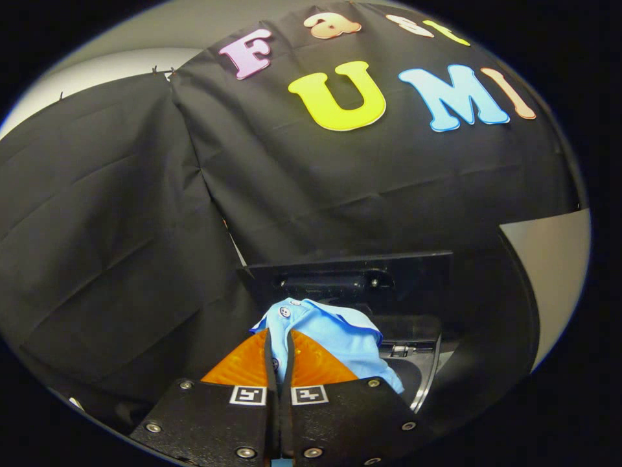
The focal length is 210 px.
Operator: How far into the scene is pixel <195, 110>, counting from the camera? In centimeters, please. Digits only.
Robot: 70.2
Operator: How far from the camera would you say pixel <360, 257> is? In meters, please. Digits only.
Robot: 0.283
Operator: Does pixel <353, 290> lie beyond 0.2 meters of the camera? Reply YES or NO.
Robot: YES
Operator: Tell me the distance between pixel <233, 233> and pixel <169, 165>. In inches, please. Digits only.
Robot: 17.1
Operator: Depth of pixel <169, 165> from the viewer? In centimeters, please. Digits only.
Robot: 67.9
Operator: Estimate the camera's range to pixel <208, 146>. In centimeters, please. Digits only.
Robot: 75.2
